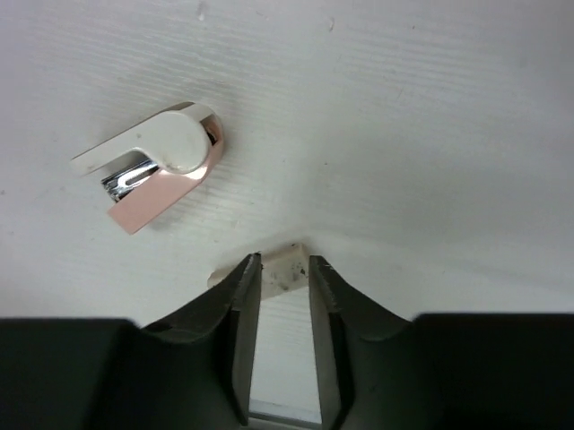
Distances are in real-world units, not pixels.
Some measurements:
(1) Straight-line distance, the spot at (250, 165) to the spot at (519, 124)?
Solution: About 121 millimetres
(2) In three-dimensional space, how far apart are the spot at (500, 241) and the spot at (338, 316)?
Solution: About 133 millimetres
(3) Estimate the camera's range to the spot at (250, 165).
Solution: About 168 millimetres
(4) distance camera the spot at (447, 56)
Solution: About 144 millimetres
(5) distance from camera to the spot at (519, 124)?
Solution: About 152 millimetres
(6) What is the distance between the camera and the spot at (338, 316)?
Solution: About 81 millimetres
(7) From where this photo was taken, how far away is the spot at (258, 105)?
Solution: About 157 millimetres
